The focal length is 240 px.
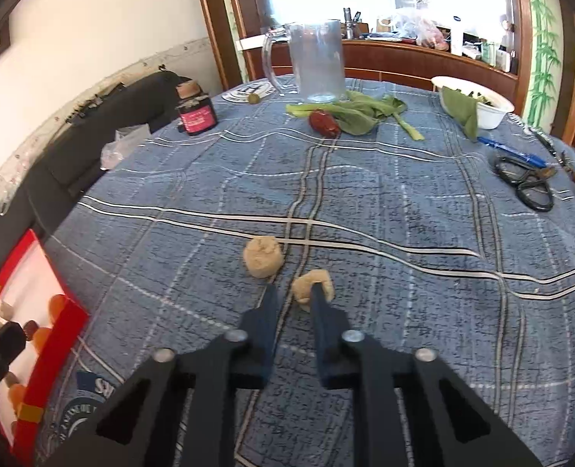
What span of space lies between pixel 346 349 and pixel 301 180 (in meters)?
0.160

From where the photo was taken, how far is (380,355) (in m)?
0.065

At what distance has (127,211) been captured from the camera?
23.5 centimetres

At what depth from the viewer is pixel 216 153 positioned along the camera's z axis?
0.279 metres

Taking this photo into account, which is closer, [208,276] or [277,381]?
[277,381]

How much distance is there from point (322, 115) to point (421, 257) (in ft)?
0.664

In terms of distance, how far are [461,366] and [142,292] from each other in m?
0.219

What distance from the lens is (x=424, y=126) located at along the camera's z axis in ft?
0.855

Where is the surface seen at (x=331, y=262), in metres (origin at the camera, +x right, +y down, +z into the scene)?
(0.028, 0.018, 0.148)

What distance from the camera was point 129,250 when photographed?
0.623ft

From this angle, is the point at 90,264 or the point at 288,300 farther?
the point at 90,264

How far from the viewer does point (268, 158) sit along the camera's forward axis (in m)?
0.244

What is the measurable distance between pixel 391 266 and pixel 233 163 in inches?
7.73

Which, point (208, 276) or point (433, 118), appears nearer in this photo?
point (208, 276)

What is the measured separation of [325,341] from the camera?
0.251 feet

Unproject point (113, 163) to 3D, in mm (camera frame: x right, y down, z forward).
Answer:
(-560, -221, 589)

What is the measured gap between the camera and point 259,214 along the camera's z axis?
18.7cm

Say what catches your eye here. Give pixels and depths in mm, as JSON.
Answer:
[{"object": "blue plaid cloth", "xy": [392, 228], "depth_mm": 156}]
